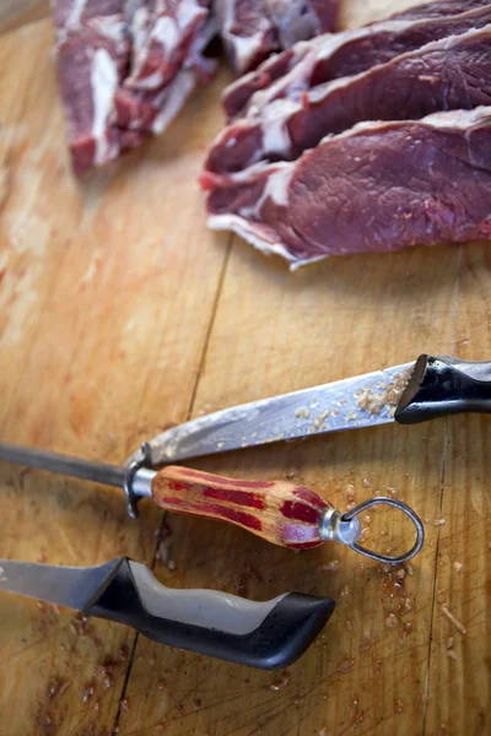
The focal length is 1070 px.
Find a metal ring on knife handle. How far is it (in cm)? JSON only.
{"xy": [402, 508], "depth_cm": 61.1}
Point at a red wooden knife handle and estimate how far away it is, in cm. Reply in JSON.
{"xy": [246, 504], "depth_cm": 65.2}
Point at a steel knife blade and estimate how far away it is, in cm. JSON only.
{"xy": [289, 416], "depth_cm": 69.7}
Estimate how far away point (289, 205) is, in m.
0.778
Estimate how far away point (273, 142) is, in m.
0.808
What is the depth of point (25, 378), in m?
0.845
